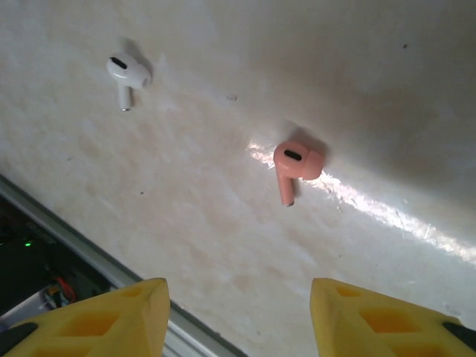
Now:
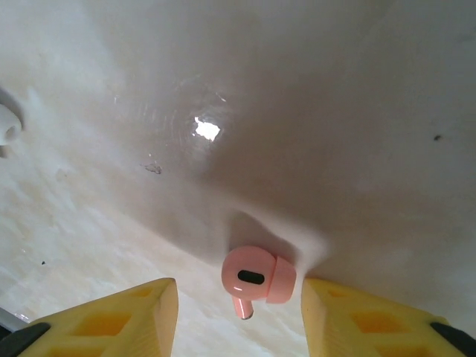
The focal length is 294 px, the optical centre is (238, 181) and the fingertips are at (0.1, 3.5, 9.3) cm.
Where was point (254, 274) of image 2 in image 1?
[295, 153]
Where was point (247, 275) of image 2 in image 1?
[290, 153]
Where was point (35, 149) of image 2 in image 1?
[155, 96]
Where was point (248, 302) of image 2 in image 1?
[291, 181]
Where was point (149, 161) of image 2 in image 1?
[229, 92]
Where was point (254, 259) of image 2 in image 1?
[295, 147]
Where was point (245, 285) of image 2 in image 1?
[289, 161]
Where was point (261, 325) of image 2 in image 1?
[299, 222]
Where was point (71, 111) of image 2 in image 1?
[184, 64]
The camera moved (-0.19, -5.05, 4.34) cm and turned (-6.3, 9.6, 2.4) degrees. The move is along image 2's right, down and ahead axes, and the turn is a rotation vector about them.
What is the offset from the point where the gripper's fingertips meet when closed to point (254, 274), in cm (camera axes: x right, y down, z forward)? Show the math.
Match in image 1: (295, 153)
Lens distortion: small
Without the rotation = (295, 153) rotated by (6.3, -9.6, -2.4) degrees = (244, 119)
Shift in y = 119 - 274 = -155 px
Pixels from centre = 119 - 181 = -62 px
Depth = (focal length * move down - pixels from centre * move ahead) / shift = (294 * (-5.05) - (-62) * 4.34) / (-155) = (-1484.7 - (-269.08)) / (-155) = -1215.62 / (-155) = 7.8 cm
Right of the camera = (x - centre x) * depth / focal length = (254 - 238) * 7.8 / 294 = 0.4 cm
Down from the camera = (y - centre y) * depth / focal length = (274 - 181) * 7.8 / 294 = 2.5 cm
From the fingertips = (right, down, depth) - fingertips = (0.4, 2.5, 7.8) - (0.1, 3.5, 9.3) = (0.3, -1.0, -1.5) cm
If I closed now, would that point be between the fingertips? maybe
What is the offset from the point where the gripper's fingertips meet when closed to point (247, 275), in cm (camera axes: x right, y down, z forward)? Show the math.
Match in image 1: (290, 153)
Lens distortion: small
Without the rotation = (290, 153) rotated by (6.3, -9.6, -2.4) degrees = (239, 119)
Shift in y = 119 - 275 = -156 px
Pixels from centre = 119 - 181 = -62 px
Depth = (focal length * move down - pixels from centre * move ahead) / shift = (294 * (-5.05) - (-62) * 4.34) / (-156) = (-1484.7 - (-269.08)) / (-156) = -1215.62 / (-156) = 7.8 cm
Right of the camera = (x - centre x) * depth / focal length = (247 - 238) * 7.8 / 294 = 0.2 cm
Down from the camera = (y - centre y) * depth / focal length = (275 - 181) * 7.8 / 294 = 2.5 cm
From the fingertips = (right, down, depth) - fingertips = (0.2, 2.5, 7.8) - (0.1, 3.5, 9.3) = (0.1, -1.0, -1.5) cm
If I closed now, would that point be between the fingertips? maybe
